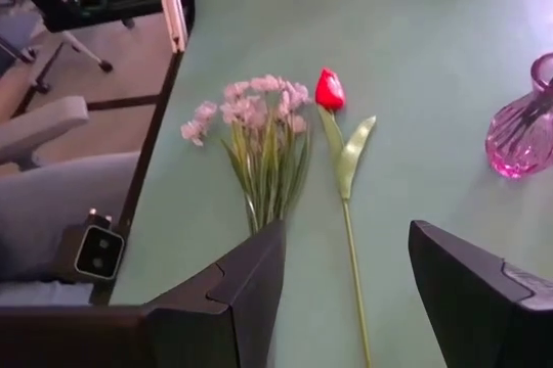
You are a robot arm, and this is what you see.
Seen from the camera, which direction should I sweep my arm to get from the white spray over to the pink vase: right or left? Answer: right
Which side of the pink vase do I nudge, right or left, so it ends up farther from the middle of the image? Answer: left
